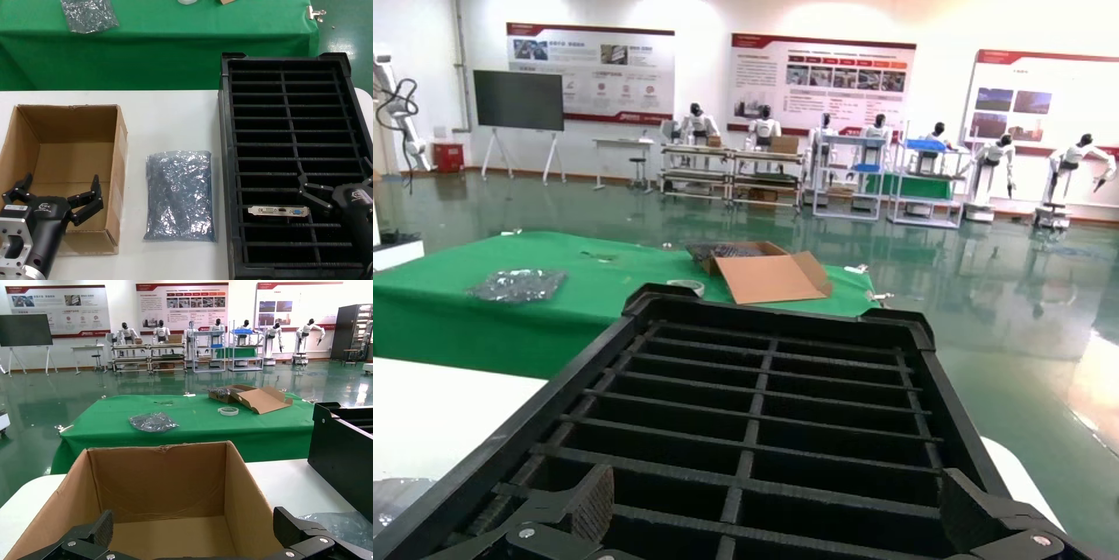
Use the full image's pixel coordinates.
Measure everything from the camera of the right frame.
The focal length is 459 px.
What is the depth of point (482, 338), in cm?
86.3
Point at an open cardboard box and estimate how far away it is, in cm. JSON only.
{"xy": [766, 272], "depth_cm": 104.6}
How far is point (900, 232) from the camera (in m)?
5.38
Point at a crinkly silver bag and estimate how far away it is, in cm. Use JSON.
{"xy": [519, 284], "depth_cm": 88.8}
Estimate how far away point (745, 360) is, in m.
0.48
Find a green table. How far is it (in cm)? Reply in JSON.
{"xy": [444, 290], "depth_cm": 86.7}
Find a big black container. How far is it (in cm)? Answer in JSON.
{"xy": [756, 408], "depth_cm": 38.8}
